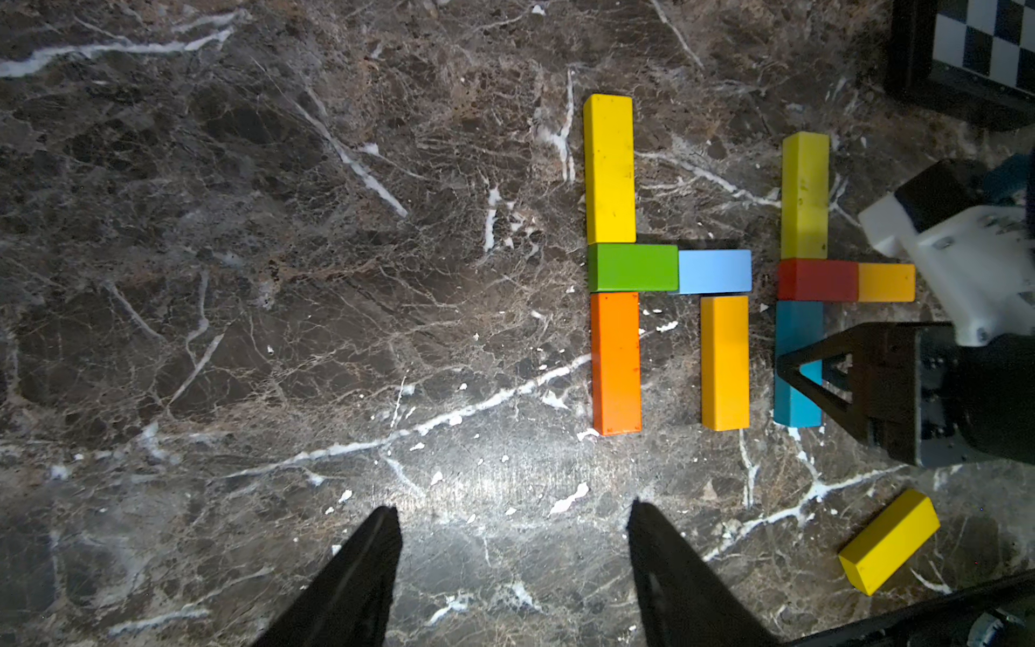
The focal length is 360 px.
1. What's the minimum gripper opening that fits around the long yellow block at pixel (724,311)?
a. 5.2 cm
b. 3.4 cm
b
